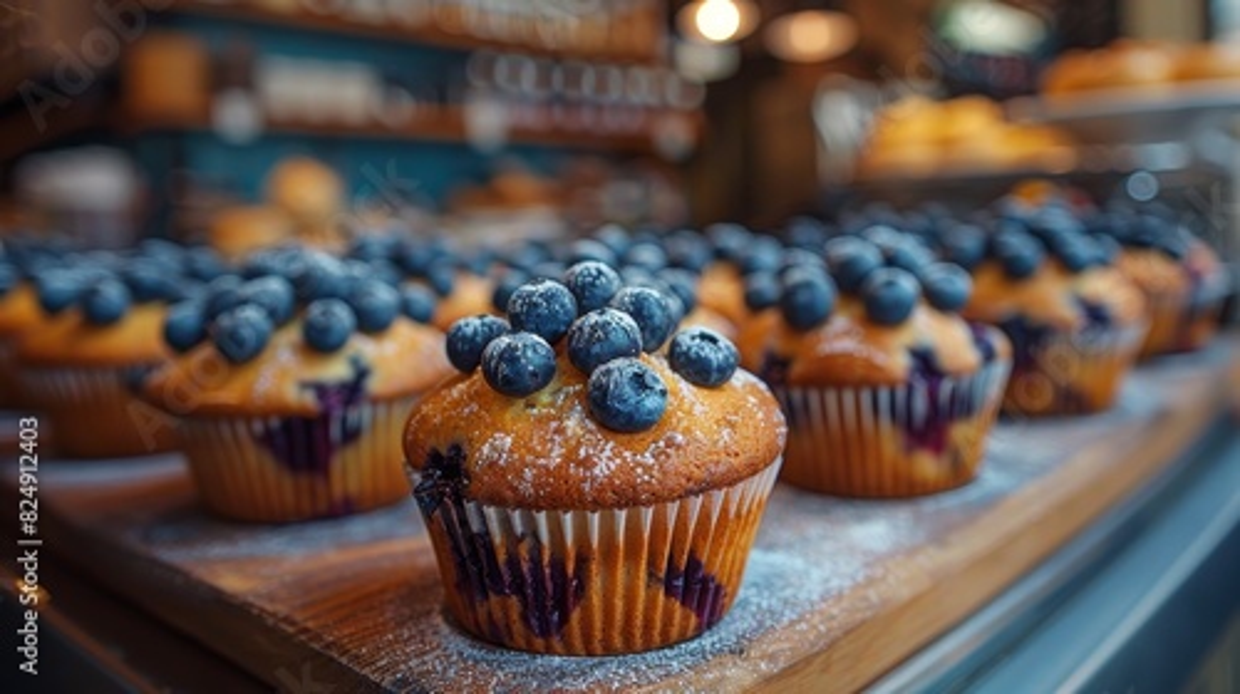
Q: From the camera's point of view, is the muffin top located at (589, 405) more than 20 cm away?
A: Yes
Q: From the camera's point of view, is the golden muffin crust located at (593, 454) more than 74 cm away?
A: No
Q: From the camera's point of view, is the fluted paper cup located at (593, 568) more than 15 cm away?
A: Yes
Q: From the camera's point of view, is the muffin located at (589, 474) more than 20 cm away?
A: Yes
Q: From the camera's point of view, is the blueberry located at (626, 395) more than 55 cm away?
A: No
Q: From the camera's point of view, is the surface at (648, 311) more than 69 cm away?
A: No
